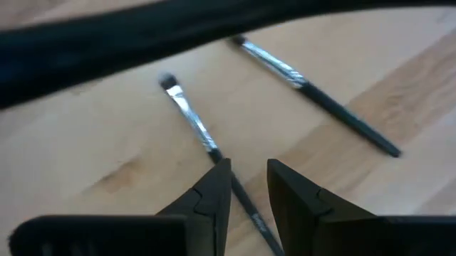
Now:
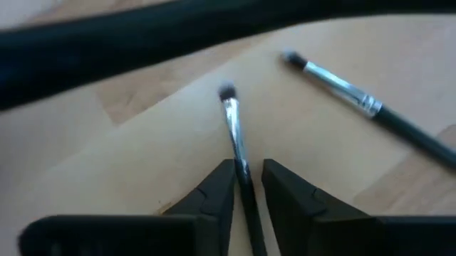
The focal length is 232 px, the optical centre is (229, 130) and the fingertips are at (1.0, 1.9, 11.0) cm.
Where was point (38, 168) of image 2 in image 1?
out of view
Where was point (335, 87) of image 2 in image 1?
[266, 61]
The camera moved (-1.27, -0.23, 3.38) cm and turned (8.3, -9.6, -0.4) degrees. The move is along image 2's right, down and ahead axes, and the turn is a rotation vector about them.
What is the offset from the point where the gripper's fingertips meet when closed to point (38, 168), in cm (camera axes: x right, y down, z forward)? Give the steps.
Match in image 1: out of view, so can't triangulate
Depth by eye ≈ 10.5 cm
Right of the camera ≈ -8.8 cm
Down from the camera ≈ 1.7 cm
From the fingertips = (right, down, depth) − fingertips = (-8.8, 1.7, 10.5) − (1.0, 1.9, 11.0) = (-9.8, -0.2, -0.5) cm
Would closing now pinch that exact spot? no
